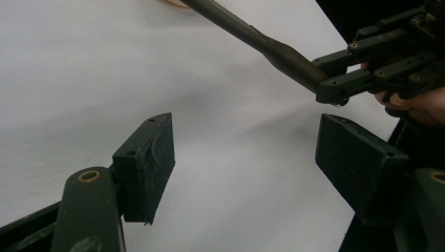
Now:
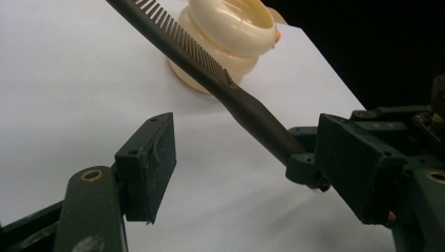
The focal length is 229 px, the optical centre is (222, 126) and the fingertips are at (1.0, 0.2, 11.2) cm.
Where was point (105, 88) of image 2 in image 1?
out of view
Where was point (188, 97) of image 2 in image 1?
[165, 13]
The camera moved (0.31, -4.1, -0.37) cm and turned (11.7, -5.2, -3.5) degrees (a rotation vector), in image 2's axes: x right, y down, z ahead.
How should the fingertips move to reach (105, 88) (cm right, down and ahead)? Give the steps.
Same point in image 1: out of view, so can't triangulate
Estimated depth ≈ 21.5 cm
Right of the camera = (x - centre x) * depth / focal length = (105 - 222) * 21.5 / 229 = -11.0 cm
Down from the camera = (y - centre y) * depth / focal length = (88 - 126) * 21.5 / 229 = -3.6 cm
From the fingertips = (right, down, depth) - fingertips = (-11.0, -3.6, 21.5) - (1.0, 0.2, 11.2) = (-12.0, -3.8, 10.3) cm
Between the fingers? no
